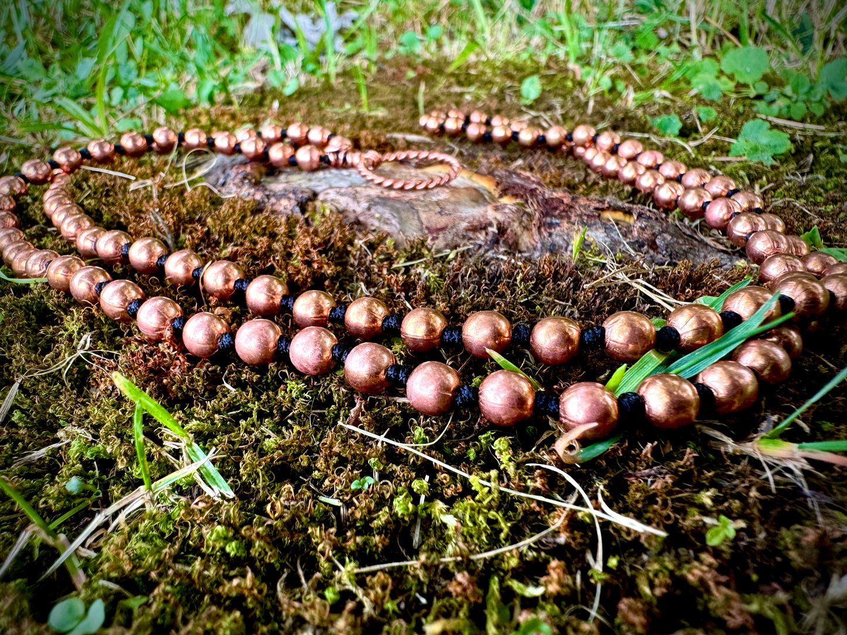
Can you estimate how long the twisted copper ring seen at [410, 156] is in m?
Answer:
0.026
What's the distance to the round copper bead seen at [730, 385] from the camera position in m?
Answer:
0.095
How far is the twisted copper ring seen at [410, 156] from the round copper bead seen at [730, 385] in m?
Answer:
0.095
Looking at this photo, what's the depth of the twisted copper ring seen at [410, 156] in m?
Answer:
0.156
